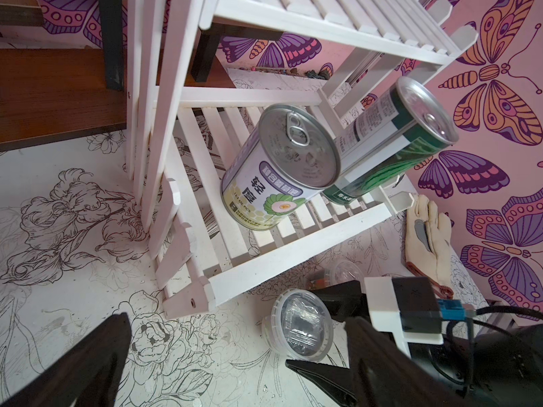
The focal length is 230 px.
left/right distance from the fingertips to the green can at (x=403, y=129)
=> Right by 14.4 centimetres.
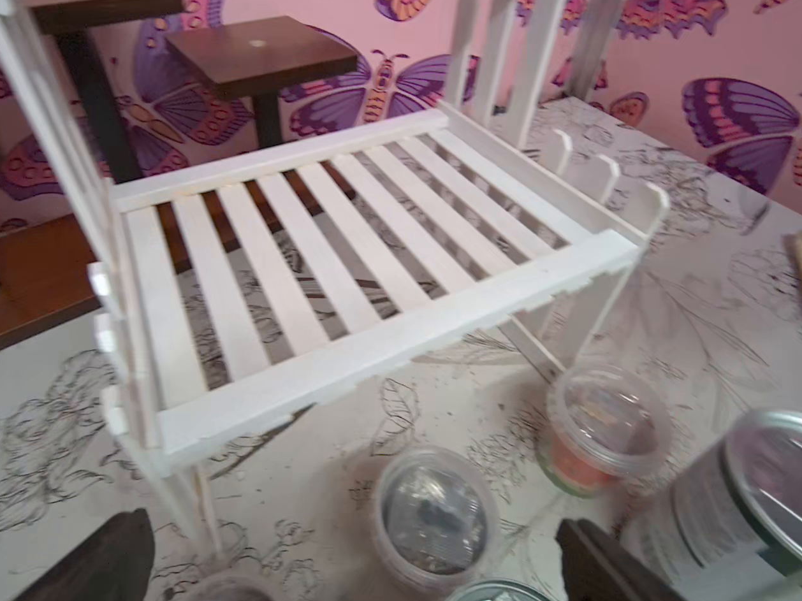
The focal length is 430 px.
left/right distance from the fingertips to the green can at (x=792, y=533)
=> Right by 17.4 centimetres.
